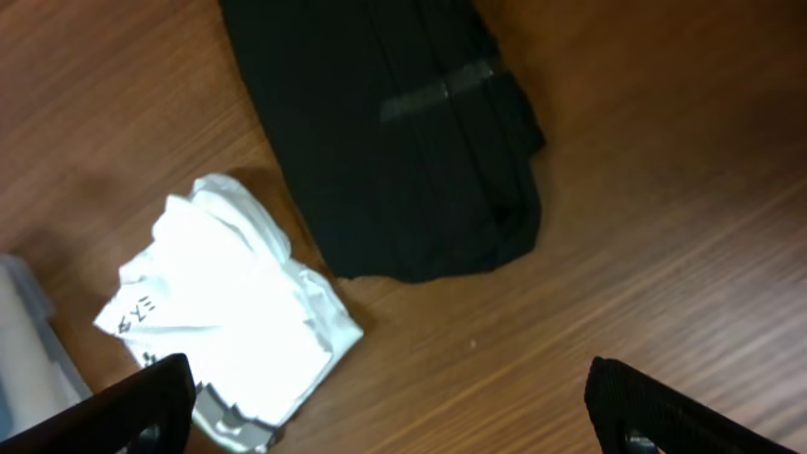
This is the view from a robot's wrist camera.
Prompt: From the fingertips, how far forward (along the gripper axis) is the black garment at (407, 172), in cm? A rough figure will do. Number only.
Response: 20

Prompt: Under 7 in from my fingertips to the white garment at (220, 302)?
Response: no

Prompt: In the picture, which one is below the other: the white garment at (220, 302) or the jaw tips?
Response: the jaw tips

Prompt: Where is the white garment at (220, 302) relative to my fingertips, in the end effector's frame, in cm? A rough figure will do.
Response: left: 14; down: 11; forward: 18

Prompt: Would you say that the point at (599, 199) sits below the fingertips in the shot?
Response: no

